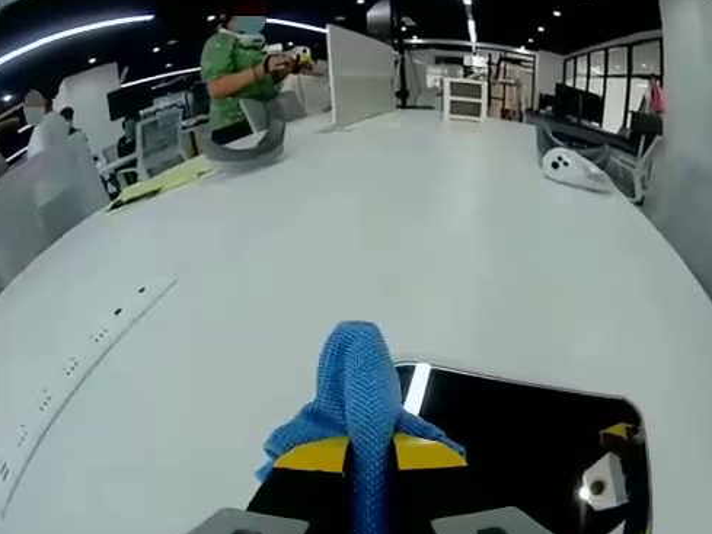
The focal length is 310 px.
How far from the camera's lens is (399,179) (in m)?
0.429

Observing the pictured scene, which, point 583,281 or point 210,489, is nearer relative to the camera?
point 210,489

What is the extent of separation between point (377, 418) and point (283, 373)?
0.079m

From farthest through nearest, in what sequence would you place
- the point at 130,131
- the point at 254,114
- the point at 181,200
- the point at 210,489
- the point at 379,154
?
the point at 130,131, the point at 254,114, the point at 379,154, the point at 181,200, the point at 210,489

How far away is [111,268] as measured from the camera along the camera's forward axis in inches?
11.71

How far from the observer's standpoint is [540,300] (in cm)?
19.8

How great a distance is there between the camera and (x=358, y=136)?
30.57 inches

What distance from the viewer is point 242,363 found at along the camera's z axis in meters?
0.170

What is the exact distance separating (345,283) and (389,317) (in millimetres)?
50

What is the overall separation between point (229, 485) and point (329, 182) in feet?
1.307

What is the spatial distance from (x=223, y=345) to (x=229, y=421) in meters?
0.059

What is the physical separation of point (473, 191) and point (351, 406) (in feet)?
1.166

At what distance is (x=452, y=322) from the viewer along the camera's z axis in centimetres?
18.8

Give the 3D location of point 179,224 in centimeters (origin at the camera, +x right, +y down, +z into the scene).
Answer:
(-24.2, -6.4, 37.3)

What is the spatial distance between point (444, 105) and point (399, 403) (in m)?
1.320

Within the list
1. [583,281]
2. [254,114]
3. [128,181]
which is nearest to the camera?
[583,281]

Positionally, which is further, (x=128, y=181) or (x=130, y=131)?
(x=130, y=131)

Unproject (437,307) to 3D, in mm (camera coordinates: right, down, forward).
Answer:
(55, 27, 200)

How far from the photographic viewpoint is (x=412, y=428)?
109mm

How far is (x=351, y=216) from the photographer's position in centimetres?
33.0

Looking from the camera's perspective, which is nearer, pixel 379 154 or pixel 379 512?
pixel 379 512

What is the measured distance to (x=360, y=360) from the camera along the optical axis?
124mm

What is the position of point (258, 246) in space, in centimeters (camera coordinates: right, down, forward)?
(-9.5, -2.1, 29.0)
